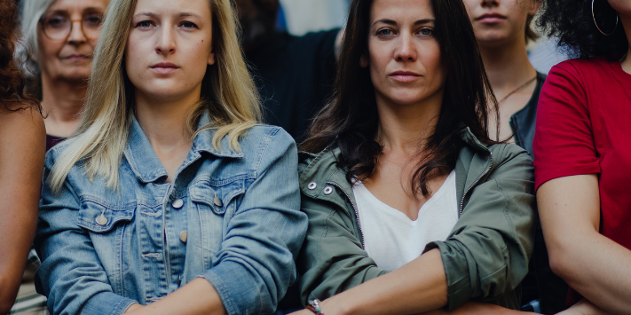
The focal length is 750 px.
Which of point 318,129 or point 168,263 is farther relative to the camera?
point 318,129

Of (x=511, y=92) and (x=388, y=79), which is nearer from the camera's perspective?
(x=388, y=79)

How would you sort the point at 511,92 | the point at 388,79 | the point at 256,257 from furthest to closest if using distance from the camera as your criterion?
the point at 511,92, the point at 388,79, the point at 256,257

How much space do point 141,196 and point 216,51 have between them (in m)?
0.67

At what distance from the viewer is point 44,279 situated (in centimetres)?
237

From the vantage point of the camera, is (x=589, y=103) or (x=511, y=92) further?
(x=511, y=92)

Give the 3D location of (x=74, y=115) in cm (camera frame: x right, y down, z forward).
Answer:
(-121, -21, 373)

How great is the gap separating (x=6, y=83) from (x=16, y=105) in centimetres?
9

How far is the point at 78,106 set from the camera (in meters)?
3.76

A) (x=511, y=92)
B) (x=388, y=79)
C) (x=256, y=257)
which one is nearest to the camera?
(x=256, y=257)

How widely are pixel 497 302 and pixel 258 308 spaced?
0.77 m

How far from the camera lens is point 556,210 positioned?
2405 mm

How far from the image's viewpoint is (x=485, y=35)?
3.43 m

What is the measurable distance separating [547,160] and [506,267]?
1.27ft

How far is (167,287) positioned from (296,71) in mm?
1620

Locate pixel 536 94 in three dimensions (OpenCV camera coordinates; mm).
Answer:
(966, -276, 3380)

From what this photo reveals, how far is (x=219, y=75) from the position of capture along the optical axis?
2791mm

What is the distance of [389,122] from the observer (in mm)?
2772

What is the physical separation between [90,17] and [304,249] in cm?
202

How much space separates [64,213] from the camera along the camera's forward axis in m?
2.39

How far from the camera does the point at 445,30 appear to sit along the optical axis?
2659mm

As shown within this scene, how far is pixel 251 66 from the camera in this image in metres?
3.68

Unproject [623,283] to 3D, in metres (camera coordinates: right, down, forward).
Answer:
(0.89, 0.37, 2.26)
